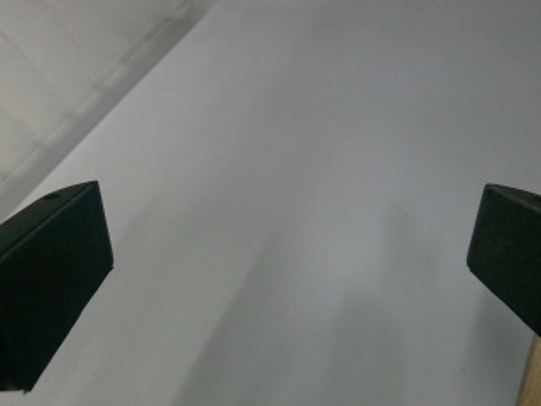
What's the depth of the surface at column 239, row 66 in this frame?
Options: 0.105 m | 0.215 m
0.215 m

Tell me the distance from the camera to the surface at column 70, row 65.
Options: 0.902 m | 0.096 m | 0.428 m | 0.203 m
0.203 m

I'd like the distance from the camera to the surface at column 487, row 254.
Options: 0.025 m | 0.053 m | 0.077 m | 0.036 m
0.077 m

